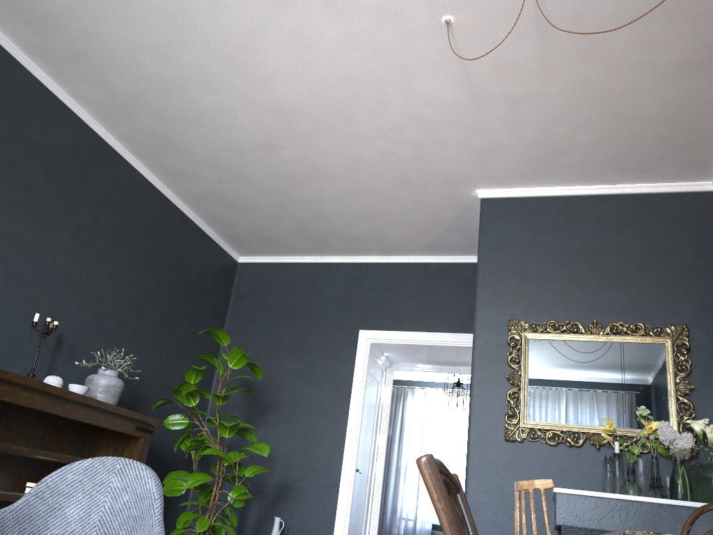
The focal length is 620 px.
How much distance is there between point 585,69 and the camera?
3.19 metres

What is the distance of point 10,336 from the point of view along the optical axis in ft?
11.7

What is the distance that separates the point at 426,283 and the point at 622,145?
221cm

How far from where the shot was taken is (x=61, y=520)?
2.11 meters

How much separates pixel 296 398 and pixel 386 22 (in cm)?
341

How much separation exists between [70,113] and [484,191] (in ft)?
9.31

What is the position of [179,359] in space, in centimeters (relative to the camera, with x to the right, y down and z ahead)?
(-150, 69, 521)

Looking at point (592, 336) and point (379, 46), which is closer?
point (379, 46)

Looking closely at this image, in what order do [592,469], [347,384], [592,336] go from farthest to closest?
[347,384] → [592,336] → [592,469]

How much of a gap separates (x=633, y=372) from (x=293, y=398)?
2881 mm

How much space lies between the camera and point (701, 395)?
3552mm

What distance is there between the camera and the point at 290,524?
5040 millimetres

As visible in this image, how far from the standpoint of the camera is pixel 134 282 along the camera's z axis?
464 cm

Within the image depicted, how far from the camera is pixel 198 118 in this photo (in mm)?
4024

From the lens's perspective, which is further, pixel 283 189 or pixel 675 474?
pixel 283 189

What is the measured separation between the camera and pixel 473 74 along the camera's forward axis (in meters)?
3.33

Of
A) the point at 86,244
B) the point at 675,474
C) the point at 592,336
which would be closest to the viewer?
the point at 675,474

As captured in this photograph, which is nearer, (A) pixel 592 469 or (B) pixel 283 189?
(A) pixel 592 469

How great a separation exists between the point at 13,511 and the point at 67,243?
2.33 m

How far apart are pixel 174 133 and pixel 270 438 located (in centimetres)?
270

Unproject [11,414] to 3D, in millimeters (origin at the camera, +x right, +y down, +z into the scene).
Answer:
(-1975, 787, 3535)

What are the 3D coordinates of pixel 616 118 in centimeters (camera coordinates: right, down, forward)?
(148, -90, 352)

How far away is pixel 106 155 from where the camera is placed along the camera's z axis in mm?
4334
